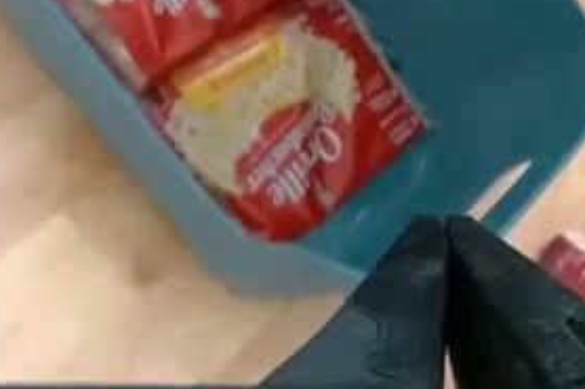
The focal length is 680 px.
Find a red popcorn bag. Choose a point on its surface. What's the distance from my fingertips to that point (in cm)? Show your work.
Where the fingertips would meet: pixel (445, 254), depth ≈ 11.0 cm
Red popcorn bag: pixel (285, 114), depth ≈ 32.4 cm
Forward = object depth − fingertip depth = 32.4 − 11.0 = 21.4 cm
Right of the fingertips ≈ -5.6 cm
Down from the fingertips ≈ -2.9 cm
Straight-line distance = √(forward² + right² + down²) = √(21.4² + (-5.6)² + (-2.9)²) = 22.3 cm
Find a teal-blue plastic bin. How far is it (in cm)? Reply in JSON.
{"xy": [476, 22], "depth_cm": 34.4}
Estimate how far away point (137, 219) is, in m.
0.294
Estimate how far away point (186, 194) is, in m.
0.246
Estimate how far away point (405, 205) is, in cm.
35.3
